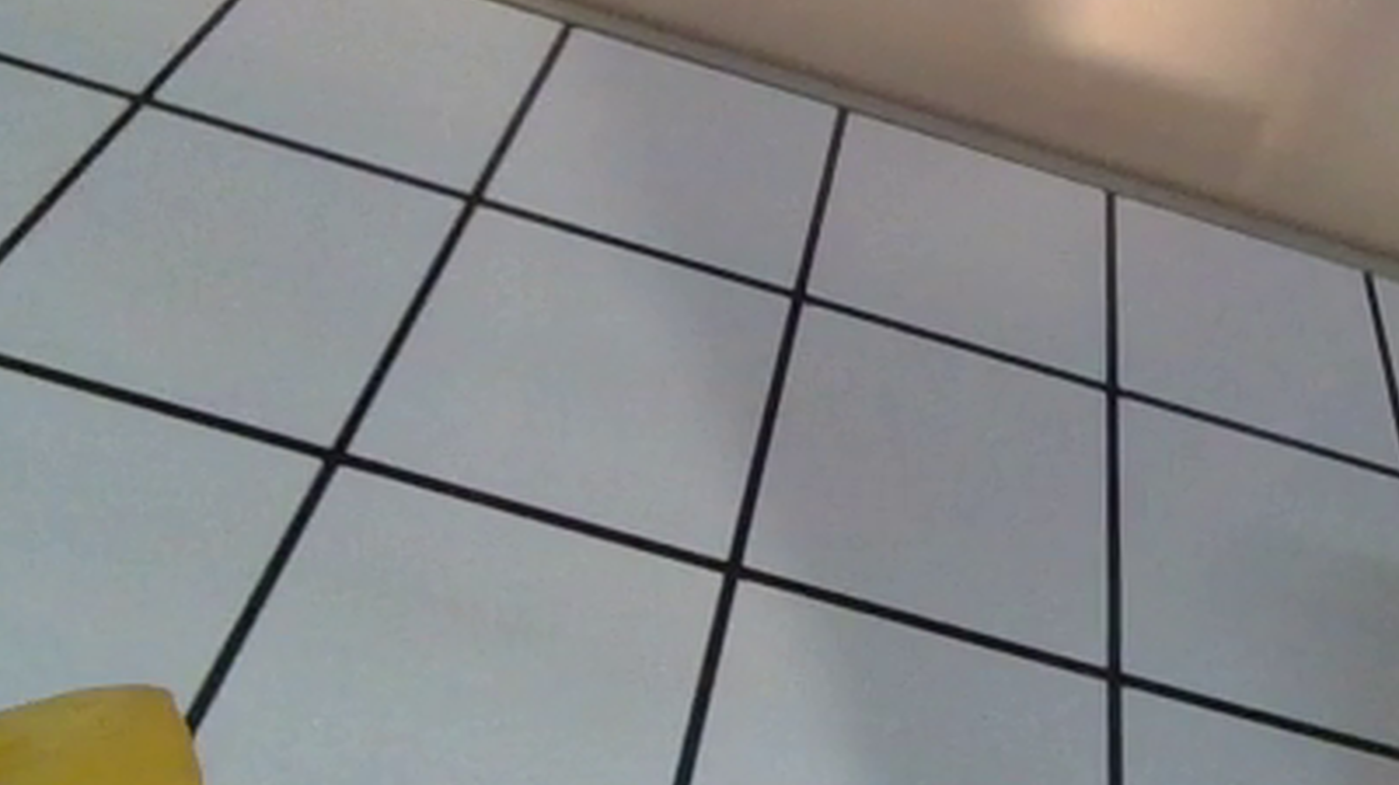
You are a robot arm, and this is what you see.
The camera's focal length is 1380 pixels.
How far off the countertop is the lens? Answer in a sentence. It's 28.4 cm up.
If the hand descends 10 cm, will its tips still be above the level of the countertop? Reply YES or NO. YES
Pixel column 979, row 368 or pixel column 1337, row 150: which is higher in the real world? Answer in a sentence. It's pixel column 1337, row 150.
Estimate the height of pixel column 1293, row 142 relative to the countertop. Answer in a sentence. It's 1.9 cm up.
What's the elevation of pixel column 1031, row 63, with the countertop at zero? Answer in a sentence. Its height is 1.8 cm.
